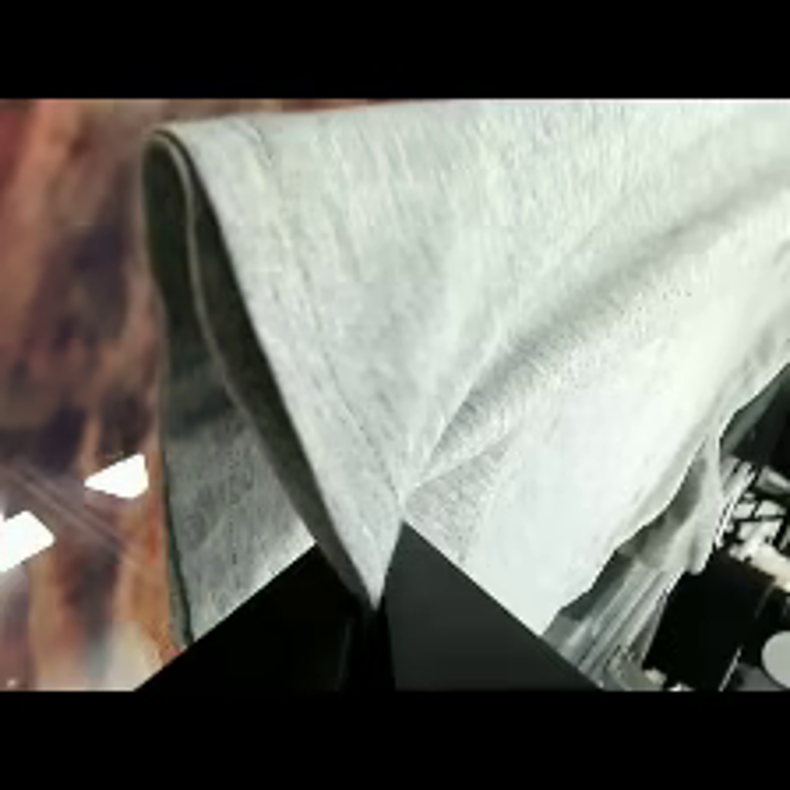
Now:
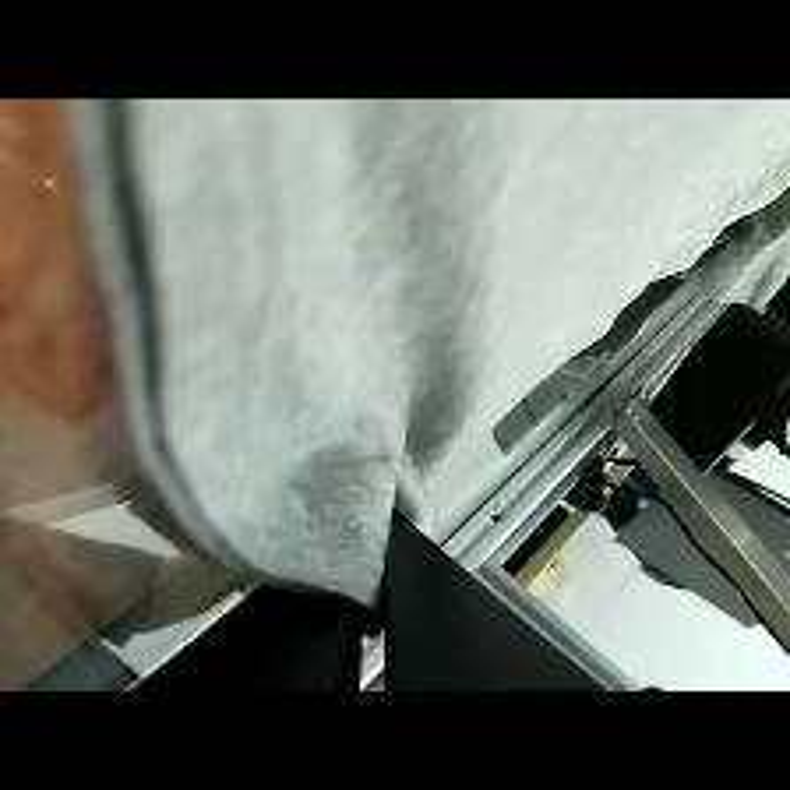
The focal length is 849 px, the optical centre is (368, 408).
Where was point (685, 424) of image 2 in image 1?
[689, 658]
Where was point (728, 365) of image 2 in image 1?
[705, 604]
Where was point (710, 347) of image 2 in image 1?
[687, 591]
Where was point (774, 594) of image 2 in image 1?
out of view
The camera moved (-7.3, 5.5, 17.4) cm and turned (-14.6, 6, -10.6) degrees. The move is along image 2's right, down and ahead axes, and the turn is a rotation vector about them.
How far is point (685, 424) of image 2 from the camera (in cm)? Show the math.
In image 1: (689, 658)
Lens distortion: small
Without the rotation = (689, 658) rotated by (14.6, -6, 10.6) degrees = (551, 474)
Parallax in x = 551 - 685 = -134 px
Pixels from centre = 551 - 368 = 183 px
Depth = (focal length × move right - pixels from centre × move ahead) / parallax = (849 × (-7.3) - 183 × 17.4) / (-134) = (-6197.7 - 3184.2) / (-134) = -9381.9 / (-134) = 70.0 cm
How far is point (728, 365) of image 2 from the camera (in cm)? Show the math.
In image 1: (705, 604)
Lens distortion: small
Without the rotation = (705, 604) rotated by (14.6, -6, 10.6) degrees = (578, 429)
Parallax in x = 578 - 728 = -150 px
Pixels from centre = 578 - 368 = 210 px
Depth = (focal length × move right - pixels from centre × move ahead) / parallax = (849 × (-7.3) - 210 × 17.4) / (-150) = (-6197.7 - 3654) / (-150) = -9851.7 / (-150) = 65.7 cm
